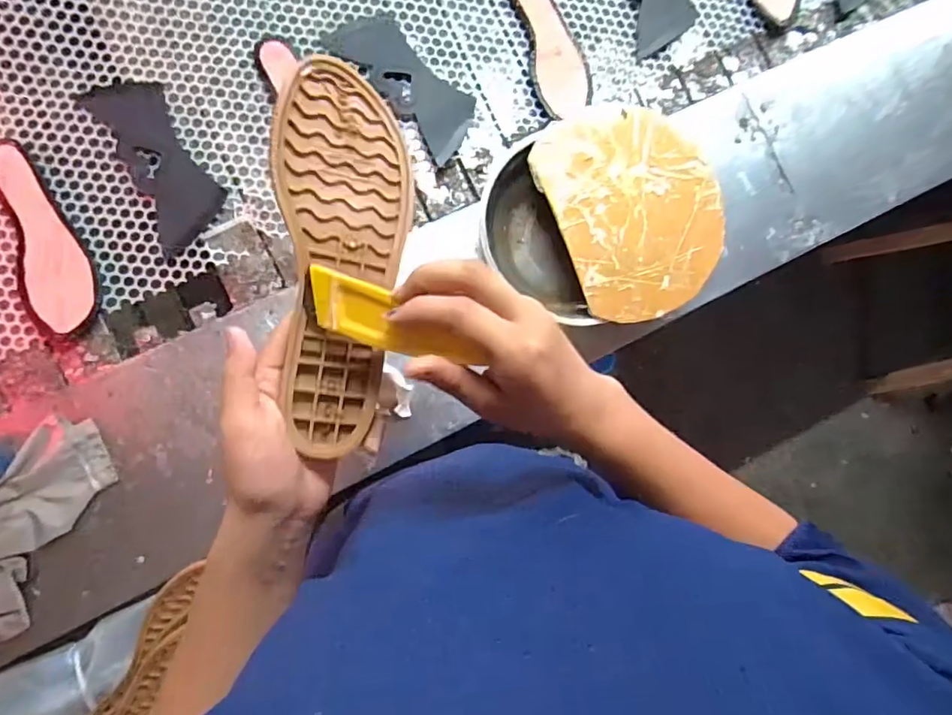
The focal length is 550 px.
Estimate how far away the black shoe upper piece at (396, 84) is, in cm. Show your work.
Edges: (342, 25), (460, 147)
Physical size ≈ 21.3 cm
Apparent size = √((460 - 342)² + (147 - 25)²) = 170 px
Distance = focal length · physical size / apparent size = 550 · 21.3 / 170 = 68.9 cm
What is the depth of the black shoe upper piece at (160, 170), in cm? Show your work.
Edges: (96, 86), (188, 246)
Physical size ≈ 21.9 cm
Apparent size = √((188 - 96)² + (246 - 86)²) = 185 px
Distance = focal length · physical size / apparent size = 550 · 21.9 / 185 = 65.1 cm
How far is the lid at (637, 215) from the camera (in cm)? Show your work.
Edges: (588, 109), (672, 311)
Physical size ≈ 24.9 cm
Apparent size = √((672 - 588)² + (311 - 109)²) = 219 px
Distance = focal length · physical size / apparent size = 550 · 24.9 / 219 = 62.5 cm
